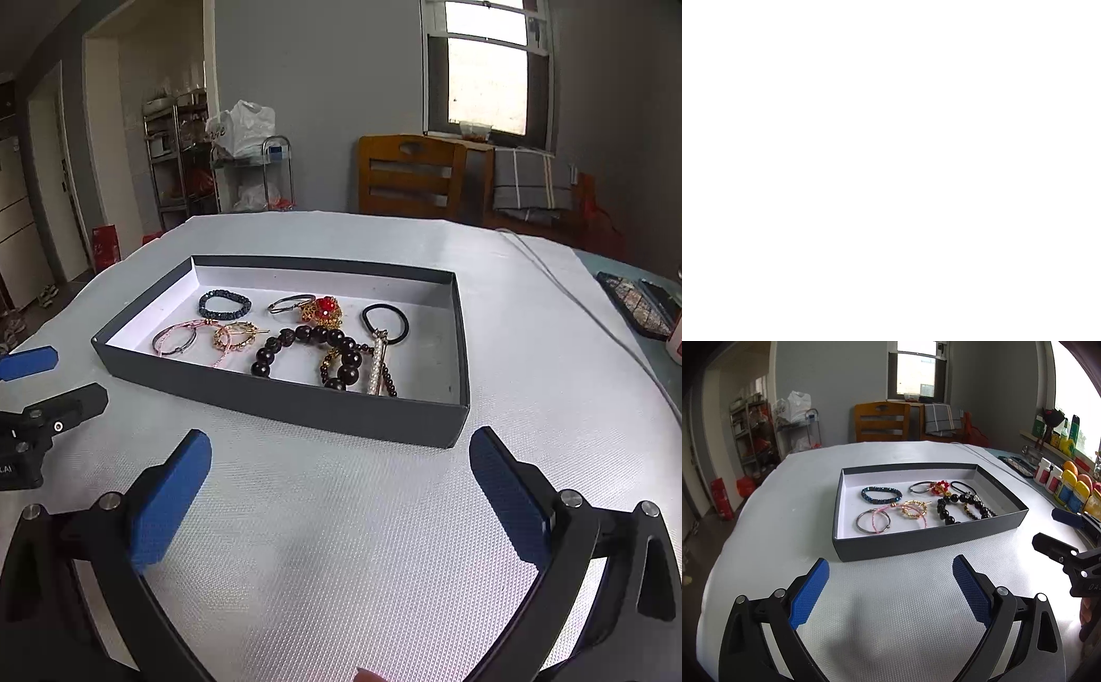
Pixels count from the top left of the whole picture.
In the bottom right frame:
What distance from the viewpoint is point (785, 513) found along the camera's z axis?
0.239 metres

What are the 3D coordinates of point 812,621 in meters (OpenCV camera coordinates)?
(-0.077, 0.104, 0.118)

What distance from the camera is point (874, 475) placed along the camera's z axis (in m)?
0.291

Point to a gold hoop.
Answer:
[914, 509]

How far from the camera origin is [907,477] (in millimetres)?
306

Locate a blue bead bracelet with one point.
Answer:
(881,495)

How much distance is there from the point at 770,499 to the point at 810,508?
0.124 m

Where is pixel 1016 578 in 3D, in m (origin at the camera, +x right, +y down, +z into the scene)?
(0.161, 0.082, 0.150)

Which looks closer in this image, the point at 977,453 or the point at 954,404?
the point at 977,453

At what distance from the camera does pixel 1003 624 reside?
42 mm

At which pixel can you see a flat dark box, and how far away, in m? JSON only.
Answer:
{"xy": [918, 543], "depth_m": 0.176}

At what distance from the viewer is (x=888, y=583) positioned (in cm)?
15.8

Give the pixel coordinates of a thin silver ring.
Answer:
(872, 521)

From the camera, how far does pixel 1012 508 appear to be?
0.230 meters

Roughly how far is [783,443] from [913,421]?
3.488 ft

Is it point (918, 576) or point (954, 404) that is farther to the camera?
point (954, 404)

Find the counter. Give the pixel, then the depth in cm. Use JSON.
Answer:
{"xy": [891, 603], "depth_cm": 14.0}

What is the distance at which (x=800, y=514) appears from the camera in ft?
0.779

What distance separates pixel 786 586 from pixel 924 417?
1218mm

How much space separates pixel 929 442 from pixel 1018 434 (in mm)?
819

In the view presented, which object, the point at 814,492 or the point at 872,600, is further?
the point at 814,492

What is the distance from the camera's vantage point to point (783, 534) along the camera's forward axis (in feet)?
0.666
